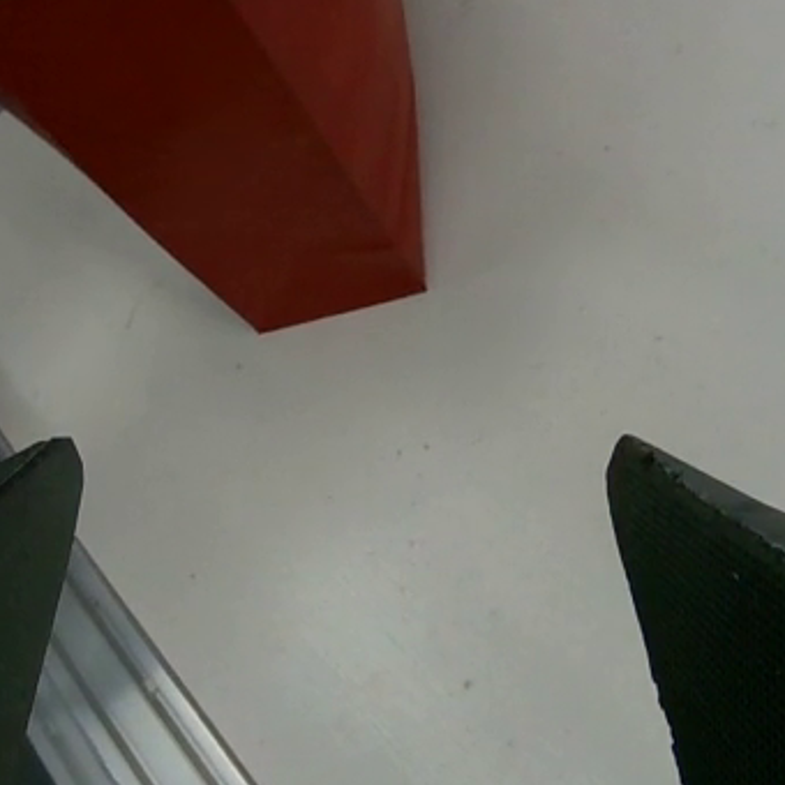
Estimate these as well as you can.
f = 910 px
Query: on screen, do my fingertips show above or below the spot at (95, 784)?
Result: In the image, the fingertips are above the spot at (95, 784).
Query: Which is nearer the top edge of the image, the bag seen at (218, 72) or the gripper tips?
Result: The bag seen at (218, 72) is closer to the top edge than the gripper tips.
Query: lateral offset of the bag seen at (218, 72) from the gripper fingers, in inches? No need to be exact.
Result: Should be 2 in left.
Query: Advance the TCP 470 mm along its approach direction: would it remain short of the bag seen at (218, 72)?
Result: No.
